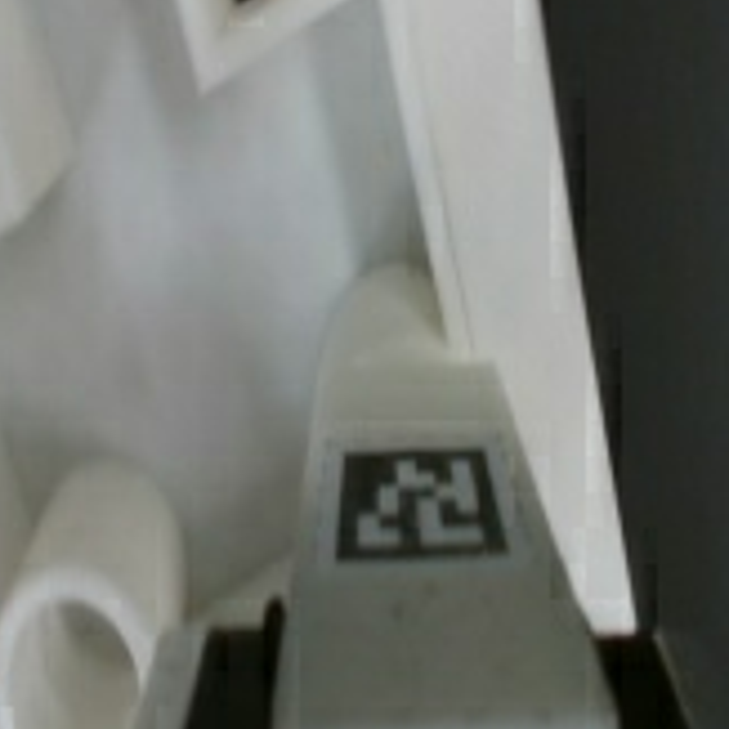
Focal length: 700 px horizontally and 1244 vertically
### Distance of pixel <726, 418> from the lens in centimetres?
Roughly 16.6 centimeters.

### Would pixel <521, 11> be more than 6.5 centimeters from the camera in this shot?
Yes.

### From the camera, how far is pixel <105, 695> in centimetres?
Roughly 16.0 centimeters.

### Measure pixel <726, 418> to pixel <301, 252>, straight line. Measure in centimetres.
Roughly 10.2 centimeters.

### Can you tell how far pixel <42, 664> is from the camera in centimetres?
Roughly 15.2 centimeters.

